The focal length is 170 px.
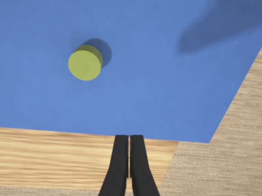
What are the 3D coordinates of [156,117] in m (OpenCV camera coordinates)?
(0.039, 0.031, 0.269)

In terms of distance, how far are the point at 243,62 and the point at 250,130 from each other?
1.38 meters

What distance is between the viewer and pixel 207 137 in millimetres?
297

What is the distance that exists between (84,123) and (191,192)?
1.92m

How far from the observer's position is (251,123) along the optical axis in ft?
4.23

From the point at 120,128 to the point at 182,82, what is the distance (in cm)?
12.0

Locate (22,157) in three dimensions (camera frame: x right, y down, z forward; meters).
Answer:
(-0.196, 0.108, 0.312)

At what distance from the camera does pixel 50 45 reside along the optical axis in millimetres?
205

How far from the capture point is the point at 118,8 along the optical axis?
186mm

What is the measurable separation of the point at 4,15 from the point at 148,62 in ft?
0.55

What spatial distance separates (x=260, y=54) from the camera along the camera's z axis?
994mm

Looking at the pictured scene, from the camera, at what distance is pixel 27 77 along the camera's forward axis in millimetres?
226

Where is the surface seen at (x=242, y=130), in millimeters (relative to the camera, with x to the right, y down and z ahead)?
(856, 246, 1320)

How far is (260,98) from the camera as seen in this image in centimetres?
116.4

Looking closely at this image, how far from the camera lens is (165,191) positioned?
176.5 centimetres

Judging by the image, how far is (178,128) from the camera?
0.930ft

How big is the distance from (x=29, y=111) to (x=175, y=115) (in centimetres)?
21.8
